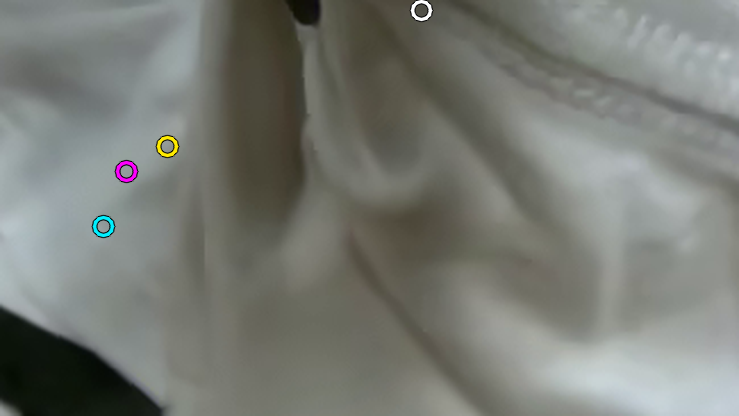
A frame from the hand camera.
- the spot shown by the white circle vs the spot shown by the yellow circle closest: spot shown by the white circle
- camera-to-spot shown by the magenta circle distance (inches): 8.5
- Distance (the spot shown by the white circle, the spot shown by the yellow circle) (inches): 5.8
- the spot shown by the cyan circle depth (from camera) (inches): 8.3
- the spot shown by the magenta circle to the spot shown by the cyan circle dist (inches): 0.7
